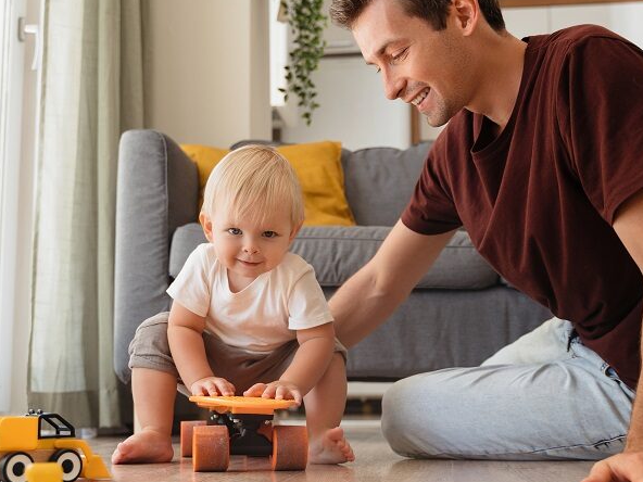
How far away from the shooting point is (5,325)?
2.98 meters

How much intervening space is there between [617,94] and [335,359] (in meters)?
0.73

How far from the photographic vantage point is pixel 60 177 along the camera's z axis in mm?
2944

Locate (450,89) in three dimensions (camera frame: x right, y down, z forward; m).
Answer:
(0.20, -0.23, 1.52)

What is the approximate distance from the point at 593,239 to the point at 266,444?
63 cm

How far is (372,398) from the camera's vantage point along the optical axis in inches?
216

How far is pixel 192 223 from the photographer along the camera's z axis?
9.17ft

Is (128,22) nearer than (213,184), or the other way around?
(213,184)

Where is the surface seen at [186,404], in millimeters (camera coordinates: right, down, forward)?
(-391, 472, 2855)

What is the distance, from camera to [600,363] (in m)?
1.70

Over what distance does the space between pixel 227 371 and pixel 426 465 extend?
405 millimetres

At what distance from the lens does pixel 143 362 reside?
68.6 inches

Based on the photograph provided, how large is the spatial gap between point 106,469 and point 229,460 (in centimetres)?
33

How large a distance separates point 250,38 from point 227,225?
222 centimetres

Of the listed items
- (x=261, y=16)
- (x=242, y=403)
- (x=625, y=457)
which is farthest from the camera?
(x=261, y=16)

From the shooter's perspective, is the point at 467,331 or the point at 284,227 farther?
the point at 467,331

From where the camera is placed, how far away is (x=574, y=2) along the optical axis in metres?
6.50

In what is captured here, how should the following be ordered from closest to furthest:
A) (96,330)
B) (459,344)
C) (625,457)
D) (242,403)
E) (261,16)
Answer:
1. (625,457)
2. (242,403)
3. (459,344)
4. (96,330)
5. (261,16)

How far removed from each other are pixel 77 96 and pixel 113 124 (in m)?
0.19

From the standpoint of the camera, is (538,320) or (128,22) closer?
(538,320)

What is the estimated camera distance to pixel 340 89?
659cm

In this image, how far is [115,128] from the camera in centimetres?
318

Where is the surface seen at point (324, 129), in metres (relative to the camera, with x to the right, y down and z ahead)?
(0.02, -0.74, 6.56)
